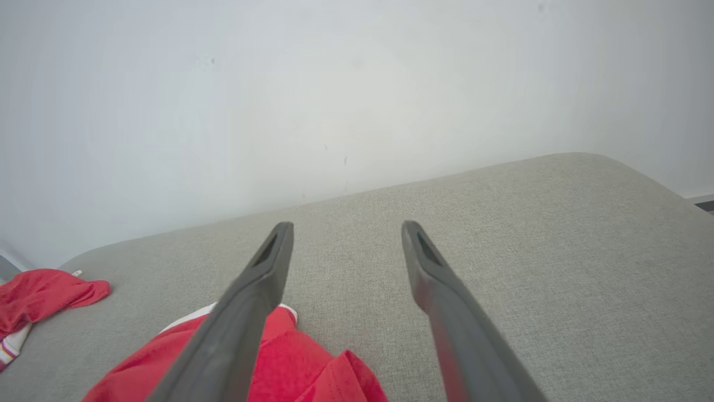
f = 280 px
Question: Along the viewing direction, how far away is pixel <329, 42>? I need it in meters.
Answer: 0.455 m

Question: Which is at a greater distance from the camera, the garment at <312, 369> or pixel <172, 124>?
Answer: pixel <172, 124>

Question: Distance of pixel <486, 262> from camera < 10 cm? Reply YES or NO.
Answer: NO

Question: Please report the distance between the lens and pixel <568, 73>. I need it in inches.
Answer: 18.5 in

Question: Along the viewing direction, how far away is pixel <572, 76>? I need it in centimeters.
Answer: 47.3 cm

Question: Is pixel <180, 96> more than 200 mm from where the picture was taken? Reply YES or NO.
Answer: YES

